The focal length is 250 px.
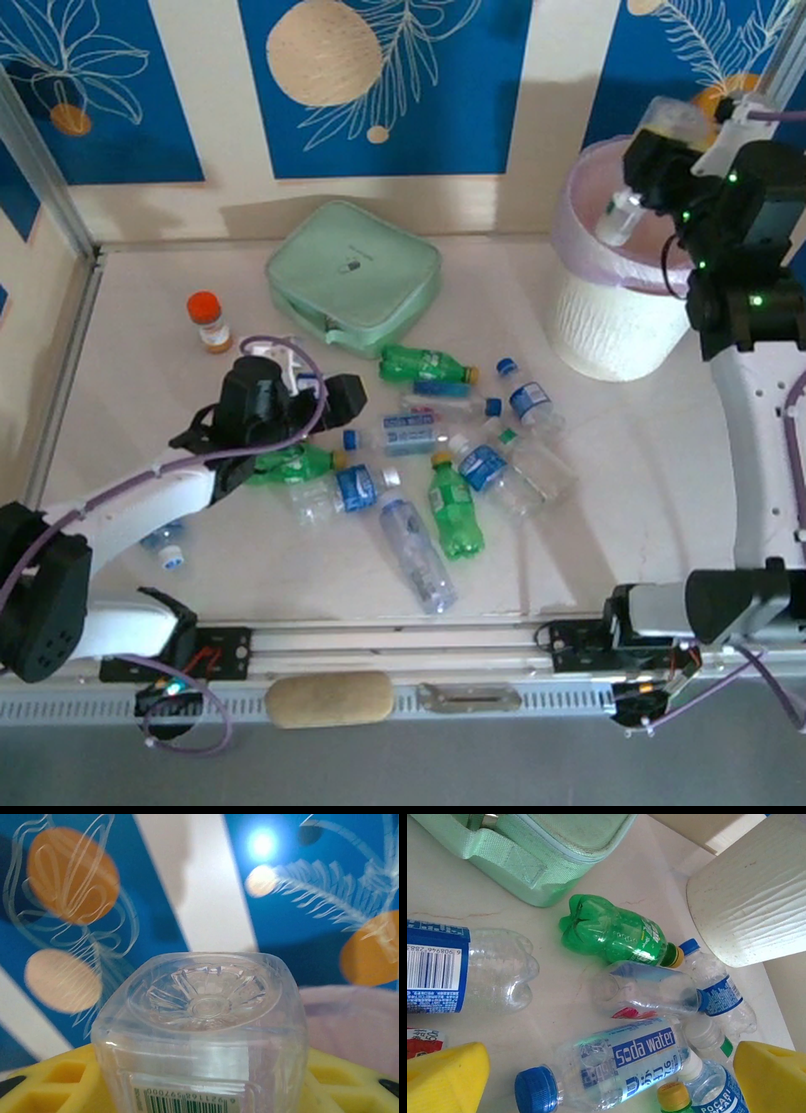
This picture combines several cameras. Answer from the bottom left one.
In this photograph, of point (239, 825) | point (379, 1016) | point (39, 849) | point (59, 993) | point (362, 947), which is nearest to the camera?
point (379, 1016)

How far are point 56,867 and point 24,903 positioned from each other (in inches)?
4.05

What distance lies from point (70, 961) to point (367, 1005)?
1.753ft

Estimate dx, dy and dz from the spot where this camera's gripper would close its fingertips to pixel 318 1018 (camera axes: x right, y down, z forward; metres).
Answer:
(0.185, 0.051, 0.282)

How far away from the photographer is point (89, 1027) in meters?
0.61

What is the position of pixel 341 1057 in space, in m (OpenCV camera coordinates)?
(0.236, 0.156, 0.400)

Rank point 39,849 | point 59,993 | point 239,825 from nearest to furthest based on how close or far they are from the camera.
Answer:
point 239,825 < point 39,849 < point 59,993

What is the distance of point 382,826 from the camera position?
0.35 metres

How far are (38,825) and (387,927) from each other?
1.995 feet

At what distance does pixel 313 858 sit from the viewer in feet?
1.24

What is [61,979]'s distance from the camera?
537 mm

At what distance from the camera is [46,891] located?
0.43m

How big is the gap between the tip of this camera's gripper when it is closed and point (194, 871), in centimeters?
35.9

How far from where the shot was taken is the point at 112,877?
1.360ft

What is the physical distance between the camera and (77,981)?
0.54 m

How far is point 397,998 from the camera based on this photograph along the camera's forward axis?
0.30 m

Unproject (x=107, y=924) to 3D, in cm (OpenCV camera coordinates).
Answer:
(-17.0, -7.3, 46.1)

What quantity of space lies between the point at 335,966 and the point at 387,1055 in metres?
0.18

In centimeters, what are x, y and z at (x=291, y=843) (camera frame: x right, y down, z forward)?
(14.2, -18.4, 37.0)

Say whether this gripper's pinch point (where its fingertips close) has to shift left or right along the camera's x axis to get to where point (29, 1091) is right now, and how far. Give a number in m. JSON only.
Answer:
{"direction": "left", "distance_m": 0.042}

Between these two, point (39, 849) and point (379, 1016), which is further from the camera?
point (39, 849)

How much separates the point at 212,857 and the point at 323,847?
0.556 ft

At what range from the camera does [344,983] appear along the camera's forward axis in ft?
1.63

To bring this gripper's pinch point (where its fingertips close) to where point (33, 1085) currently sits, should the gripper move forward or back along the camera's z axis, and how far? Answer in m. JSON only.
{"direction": "back", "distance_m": 0.034}

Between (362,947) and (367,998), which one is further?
(362,947)

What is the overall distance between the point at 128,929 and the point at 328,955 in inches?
15.14

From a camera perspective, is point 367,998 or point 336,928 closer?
point 367,998
